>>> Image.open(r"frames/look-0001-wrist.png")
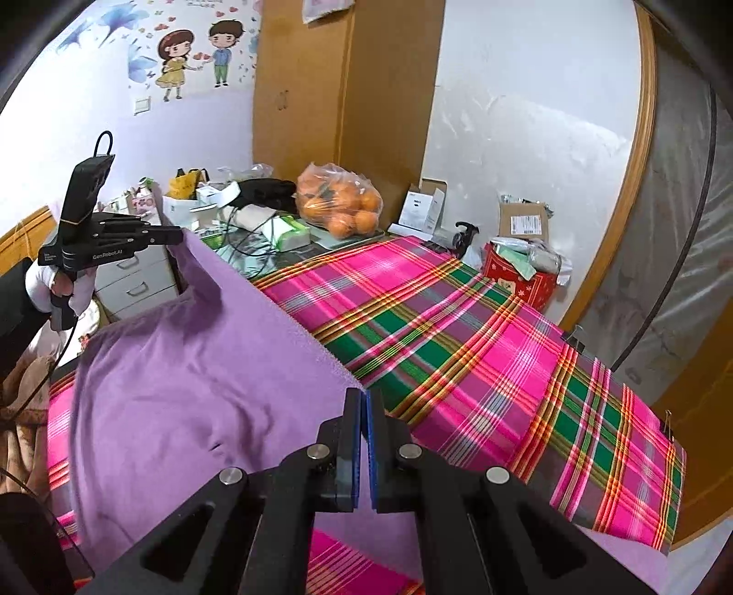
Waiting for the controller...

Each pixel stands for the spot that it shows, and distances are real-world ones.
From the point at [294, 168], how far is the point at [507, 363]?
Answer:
121 cm
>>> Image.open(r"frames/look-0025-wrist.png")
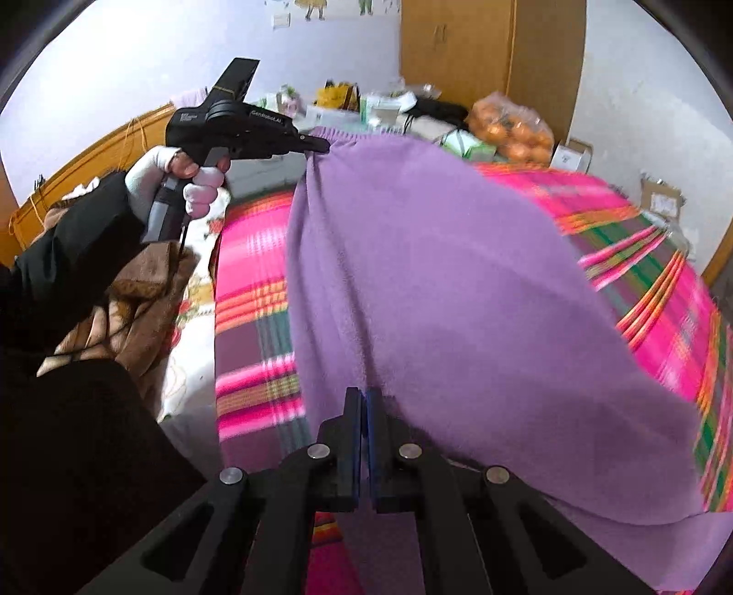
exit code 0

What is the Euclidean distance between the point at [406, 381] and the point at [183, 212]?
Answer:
25 cm
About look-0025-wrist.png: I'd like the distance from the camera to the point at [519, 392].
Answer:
13 cm
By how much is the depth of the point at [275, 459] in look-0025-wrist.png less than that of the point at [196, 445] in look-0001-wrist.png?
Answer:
8 cm
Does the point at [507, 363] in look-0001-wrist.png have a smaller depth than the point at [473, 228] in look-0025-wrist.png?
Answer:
no
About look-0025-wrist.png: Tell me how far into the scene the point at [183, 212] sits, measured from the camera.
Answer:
21 cm
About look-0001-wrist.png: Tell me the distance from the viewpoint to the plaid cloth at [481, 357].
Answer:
34 cm
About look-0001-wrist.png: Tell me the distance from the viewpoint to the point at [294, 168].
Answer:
113 cm
